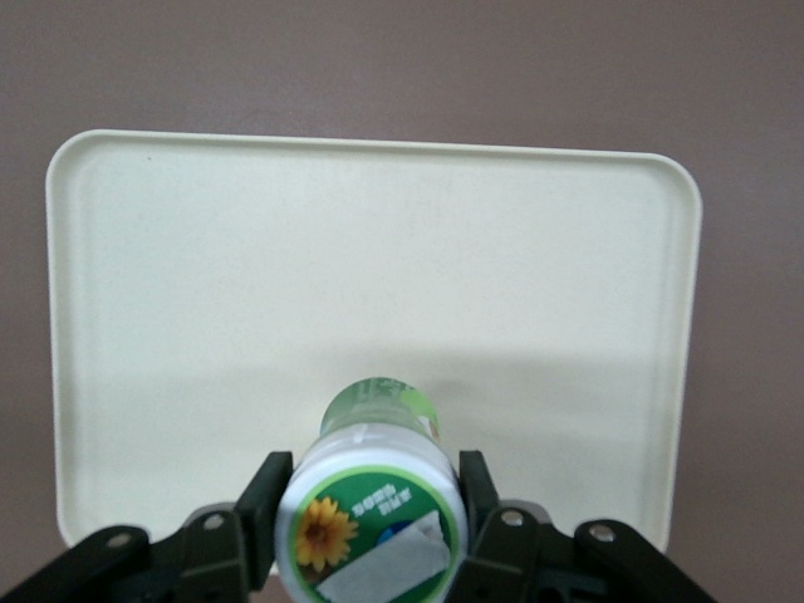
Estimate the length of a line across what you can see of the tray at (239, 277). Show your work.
True size: about 39.6 cm
Edge pixels: (52, 336), (687, 342)
Size in pixels = sqrt((687 - 52)^2 + (342 - 336)^2) = 635 px
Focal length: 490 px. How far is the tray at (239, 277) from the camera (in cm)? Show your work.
Depth = focal length * true size / size in pixels = 490 * 39.6 / 635 = 30.6 cm
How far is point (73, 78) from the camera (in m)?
0.288
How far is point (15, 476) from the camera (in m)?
0.313
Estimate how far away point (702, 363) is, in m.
0.307
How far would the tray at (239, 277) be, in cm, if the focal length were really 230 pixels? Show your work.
Depth = focal length * true size / size in pixels = 230 * 39.6 / 635 = 14.3 cm
